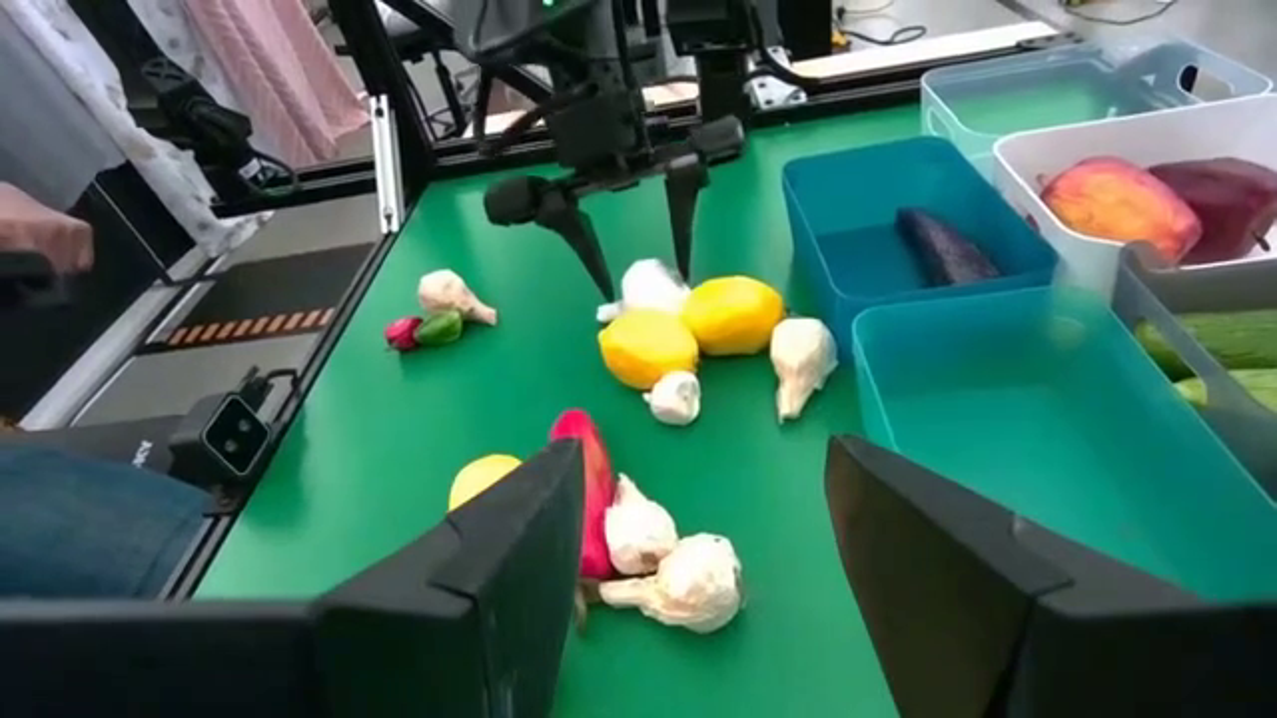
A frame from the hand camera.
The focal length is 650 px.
Would you say the lemon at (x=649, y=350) is wider than 1.1 inches?
(1) Yes (2) No
1
Which direction in the image, down or up, should the eggplant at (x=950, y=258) be moved toward the translucent teal bin at (x=1018, y=395)?
(1) down (2) up
1
Which horizontal direction does the lemon take toward the cucumber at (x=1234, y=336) in this image, right or left?
(1) right (2) left
1
If you use the translucent teal bin at (x=1018, y=395) as a reference, is the cucumber on the left or the right in the photo?
(1) right (2) left
1
Find the lemon in the image. Is the eggplant to the right or left of it?
(1) right (2) left
1
